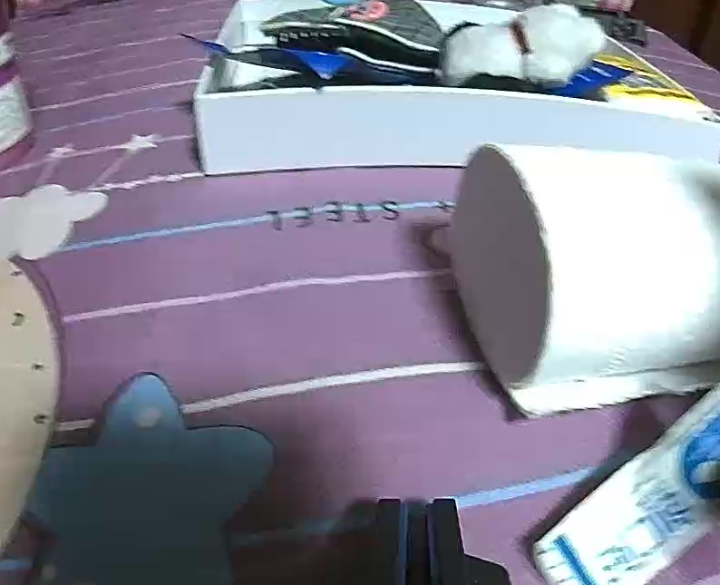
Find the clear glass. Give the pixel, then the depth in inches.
The camera can't see the clear glass from here.
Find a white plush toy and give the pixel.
(526, 39)
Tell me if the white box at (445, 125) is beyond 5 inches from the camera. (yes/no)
yes
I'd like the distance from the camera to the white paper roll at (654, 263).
I'd say 5.0 inches.
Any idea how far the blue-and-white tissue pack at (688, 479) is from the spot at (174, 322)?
It's about 6.2 inches.
